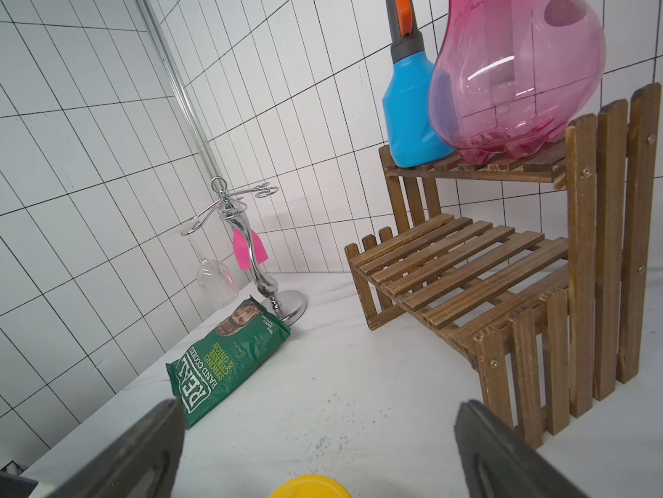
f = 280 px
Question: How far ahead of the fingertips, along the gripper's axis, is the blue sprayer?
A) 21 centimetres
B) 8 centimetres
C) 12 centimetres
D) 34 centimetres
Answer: D)

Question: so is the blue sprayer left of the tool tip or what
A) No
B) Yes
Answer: A)

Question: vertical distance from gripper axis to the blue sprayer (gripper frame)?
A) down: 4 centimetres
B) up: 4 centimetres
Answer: B)

